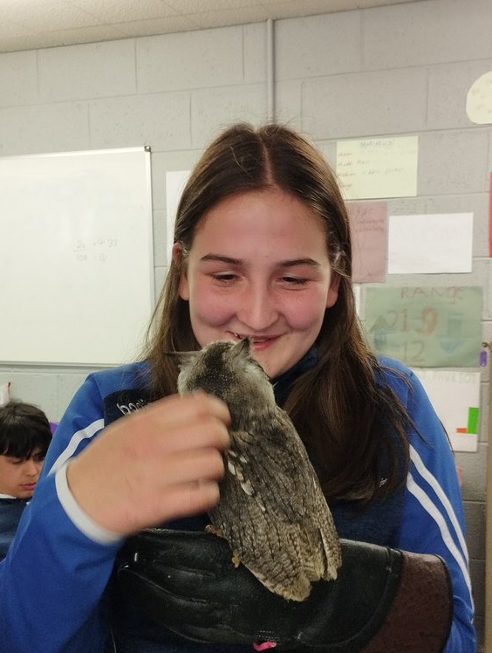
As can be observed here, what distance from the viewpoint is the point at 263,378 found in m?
0.82

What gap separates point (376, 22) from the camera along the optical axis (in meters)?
3.62

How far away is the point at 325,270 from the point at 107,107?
3347 millimetres

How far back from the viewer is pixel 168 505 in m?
0.66

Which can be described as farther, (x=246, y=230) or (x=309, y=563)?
(x=246, y=230)

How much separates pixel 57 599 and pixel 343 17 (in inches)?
138

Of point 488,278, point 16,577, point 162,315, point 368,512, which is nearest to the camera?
point 16,577

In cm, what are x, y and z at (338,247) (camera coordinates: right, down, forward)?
(13, -11, 104)

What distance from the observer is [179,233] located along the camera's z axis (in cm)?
106

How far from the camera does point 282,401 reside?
40.0 inches

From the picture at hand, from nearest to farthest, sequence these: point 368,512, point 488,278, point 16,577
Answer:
point 16,577, point 368,512, point 488,278

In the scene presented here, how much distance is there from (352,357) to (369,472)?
19cm

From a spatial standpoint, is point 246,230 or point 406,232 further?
point 406,232

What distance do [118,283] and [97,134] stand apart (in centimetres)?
81

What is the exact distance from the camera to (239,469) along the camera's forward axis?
0.77 meters

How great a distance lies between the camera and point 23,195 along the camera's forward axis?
416 centimetres

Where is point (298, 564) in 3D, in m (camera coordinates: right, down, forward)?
(0.06, 0.25, 0.74)

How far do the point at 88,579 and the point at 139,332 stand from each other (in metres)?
3.37

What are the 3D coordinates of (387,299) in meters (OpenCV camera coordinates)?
(0.70, -0.13, 3.67)

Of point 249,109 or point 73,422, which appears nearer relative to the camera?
point 73,422

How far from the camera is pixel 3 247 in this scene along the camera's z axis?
4.21 metres

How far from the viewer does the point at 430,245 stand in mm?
3601

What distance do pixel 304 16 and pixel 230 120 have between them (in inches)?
23.2
